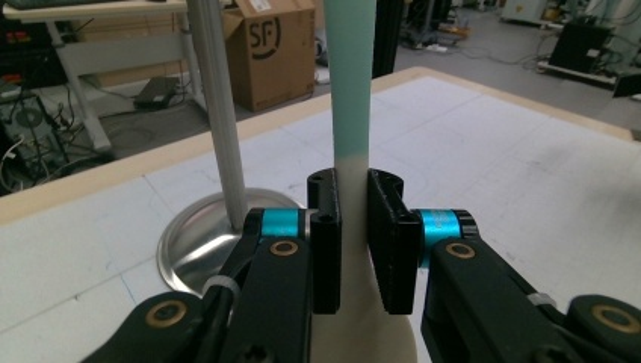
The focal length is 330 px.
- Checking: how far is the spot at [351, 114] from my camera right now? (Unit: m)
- 0.093 m
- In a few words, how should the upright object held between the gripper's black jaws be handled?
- Grip firmly and keep it upright.
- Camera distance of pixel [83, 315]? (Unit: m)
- 0.245 m
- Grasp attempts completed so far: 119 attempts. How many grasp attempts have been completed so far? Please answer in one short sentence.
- A total of 119 grasp attempts have been completed so far.
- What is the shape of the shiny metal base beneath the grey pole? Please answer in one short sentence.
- The shiny metal base is round.
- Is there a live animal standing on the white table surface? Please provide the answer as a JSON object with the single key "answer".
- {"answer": "no"}
